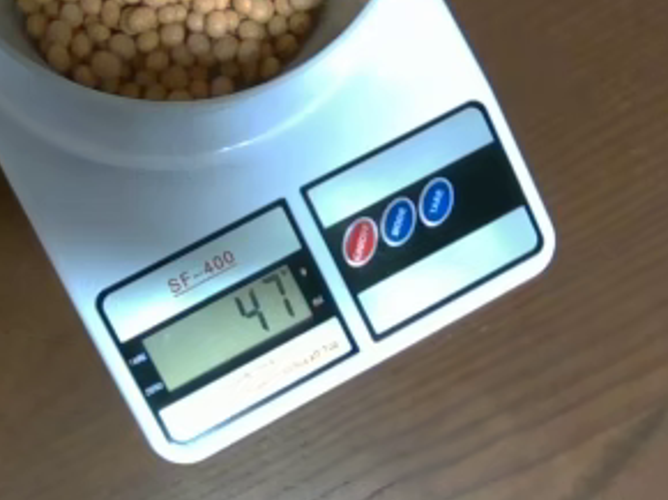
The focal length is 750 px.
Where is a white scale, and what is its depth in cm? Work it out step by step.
Position in the image: (263, 268)
Edges: (53, 261), (466, 45)
Size in pixels = sqrt((466 - 53)^2 + (261 - 45)^2) = 466 px
Actual size: about 15.0 cm
Distance from the camera = focal length * actual size / size in pixels = 750 * 15.0 / 466 = 24.1 cm
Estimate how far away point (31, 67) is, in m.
0.167
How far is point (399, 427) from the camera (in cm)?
25.8
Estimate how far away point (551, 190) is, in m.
0.268
